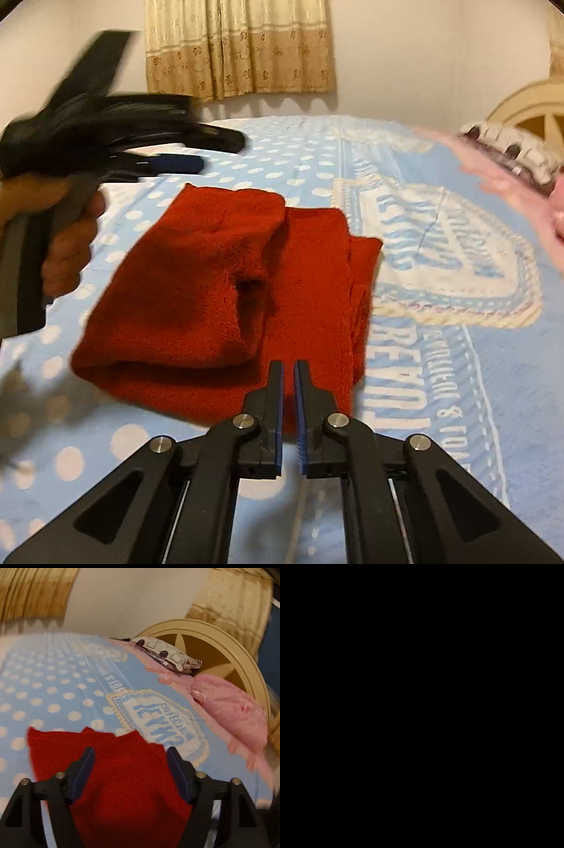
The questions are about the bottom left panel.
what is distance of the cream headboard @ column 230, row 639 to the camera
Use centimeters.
I'd say 79.0 cm.
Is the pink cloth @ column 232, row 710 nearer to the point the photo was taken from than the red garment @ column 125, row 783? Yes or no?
No
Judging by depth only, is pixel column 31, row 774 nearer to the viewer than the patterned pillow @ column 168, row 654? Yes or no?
Yes
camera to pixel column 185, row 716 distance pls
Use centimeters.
Depth: 49.1 cm.
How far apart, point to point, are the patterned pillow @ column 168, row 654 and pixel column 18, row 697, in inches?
Around 37.8 in.
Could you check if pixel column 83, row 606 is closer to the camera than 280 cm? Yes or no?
Yes
